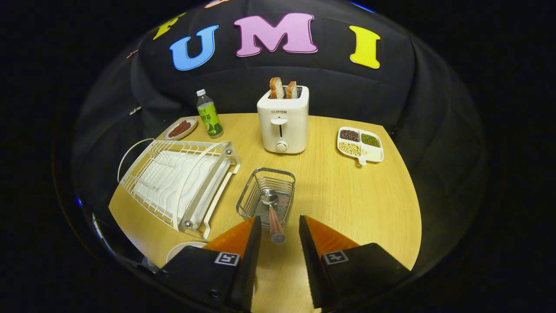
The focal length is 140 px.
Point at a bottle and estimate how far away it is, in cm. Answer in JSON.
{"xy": [205, 103], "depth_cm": 36.5}
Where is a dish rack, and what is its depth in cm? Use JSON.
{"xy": [174, 176], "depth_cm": 33.8}
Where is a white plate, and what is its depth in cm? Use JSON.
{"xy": [192, 118], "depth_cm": 57.2}
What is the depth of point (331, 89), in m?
0.529
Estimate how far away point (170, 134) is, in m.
0.501
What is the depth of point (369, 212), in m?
0.240
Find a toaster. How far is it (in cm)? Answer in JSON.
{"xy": [282, 112], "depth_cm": 28.9}
